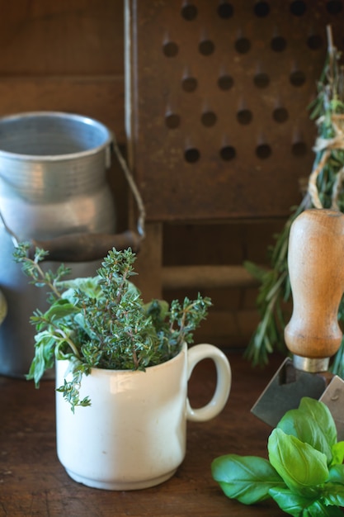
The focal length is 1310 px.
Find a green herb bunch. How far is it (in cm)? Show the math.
Pixel: (103, 320)
Opposite edges: (34, 314), (194, 329)
Apparent size = √((194 - 34)² + (329 - 314)²) = 161 px
Physical size ≈ 9.9 cm
Distance = focal length · physical size / apparent size = 1310 · 9.9 / 161 = 80.6 cm
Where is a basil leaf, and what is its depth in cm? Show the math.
Pixel: (245, 477)
Opposite edges: (211, 468), (285, 486)
Apparent size = √((285 - 211)² + (486 - 468)²) = 76 px
Physical size ≈ 4.6 cm
Distance = focal length · physical size / apparent size = 1310 · 4.6 / 76 = 79.3 cm
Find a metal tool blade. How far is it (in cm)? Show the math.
Pixel: (287, 392)
Opposite edges: (255, 415), (317, 374)
Apparent size = √((317 - 255)² + (415 - 374)²) = 74 px
Physical size ≈ 4.8 cm
Distance = focal length · physical size / apparent size = 1310 · 4.8 / 74 = 85.0 cm
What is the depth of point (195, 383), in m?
0.963
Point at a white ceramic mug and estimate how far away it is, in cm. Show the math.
Pixel: (134, 420)
Opposite edges: (63, 463), (229, 366)
Apparent size = √((229 - 63)² + (463 - 366)²) = 192 px
Physical size ≈ 12.0 cm
Distance = focal length · physical size / apparent size = 1310 · 12.0 / 192 = 81.9 cm
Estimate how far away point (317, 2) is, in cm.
99.4
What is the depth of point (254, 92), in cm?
100.2
